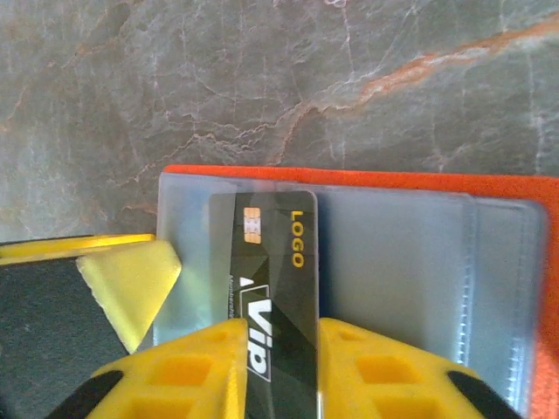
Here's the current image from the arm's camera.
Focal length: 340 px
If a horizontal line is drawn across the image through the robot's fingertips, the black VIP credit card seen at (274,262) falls above it.
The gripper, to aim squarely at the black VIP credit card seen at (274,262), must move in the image up.
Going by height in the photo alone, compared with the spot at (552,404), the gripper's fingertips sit higher.
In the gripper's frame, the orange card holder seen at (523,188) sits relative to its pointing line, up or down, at 4.4 centimetres up.
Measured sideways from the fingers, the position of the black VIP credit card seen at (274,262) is 0.3 centimetres to the left.
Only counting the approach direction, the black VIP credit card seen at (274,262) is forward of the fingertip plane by 1.4 centimetres.
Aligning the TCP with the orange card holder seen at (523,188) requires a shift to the right.
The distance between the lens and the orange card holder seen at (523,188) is 7.3 centimetres.
